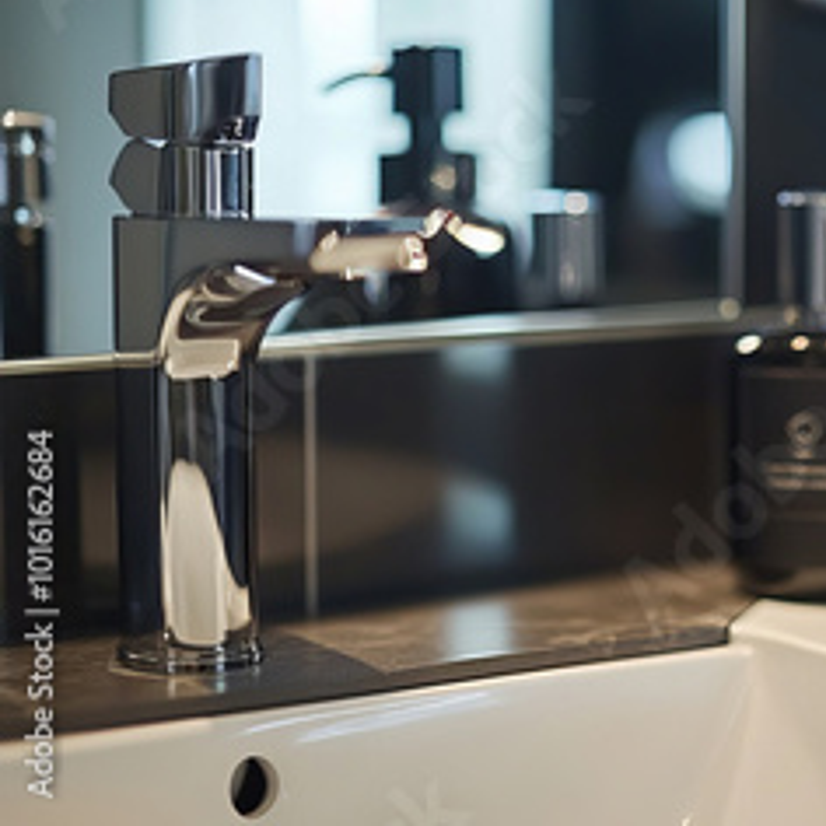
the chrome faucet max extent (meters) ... 0.166
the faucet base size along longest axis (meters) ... 0.039
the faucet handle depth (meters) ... 0.894
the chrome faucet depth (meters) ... 0.907
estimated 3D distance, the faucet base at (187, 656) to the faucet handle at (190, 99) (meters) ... 0.151
